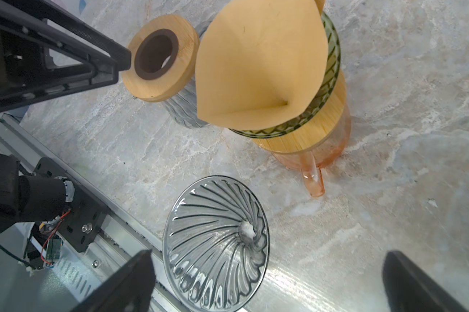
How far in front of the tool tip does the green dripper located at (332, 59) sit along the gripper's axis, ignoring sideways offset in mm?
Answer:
78mm.
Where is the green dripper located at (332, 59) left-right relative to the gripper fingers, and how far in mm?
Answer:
Right 37mm.
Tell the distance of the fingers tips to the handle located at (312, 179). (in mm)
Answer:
187mm.
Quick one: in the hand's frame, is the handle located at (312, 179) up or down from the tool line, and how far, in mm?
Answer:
Down 87mm.
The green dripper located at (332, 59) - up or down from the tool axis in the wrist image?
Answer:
Up.
